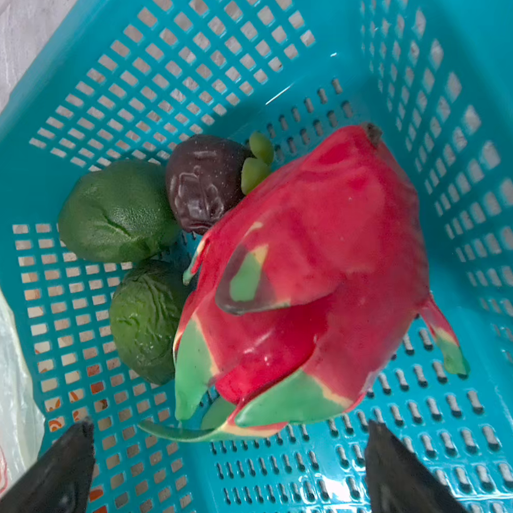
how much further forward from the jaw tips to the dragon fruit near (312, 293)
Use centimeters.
2.3 centimeters

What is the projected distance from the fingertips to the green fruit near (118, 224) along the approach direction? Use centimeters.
12.9 centimeters

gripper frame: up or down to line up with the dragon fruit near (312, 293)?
up

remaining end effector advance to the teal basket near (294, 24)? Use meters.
0.146 meters

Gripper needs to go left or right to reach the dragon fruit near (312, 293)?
right

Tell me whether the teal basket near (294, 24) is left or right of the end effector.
right

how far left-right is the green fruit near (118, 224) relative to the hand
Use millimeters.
left 71 millimeters

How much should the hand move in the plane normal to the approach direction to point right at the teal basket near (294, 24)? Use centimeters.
right 3.1 centimeters, up 9.7 centimeters

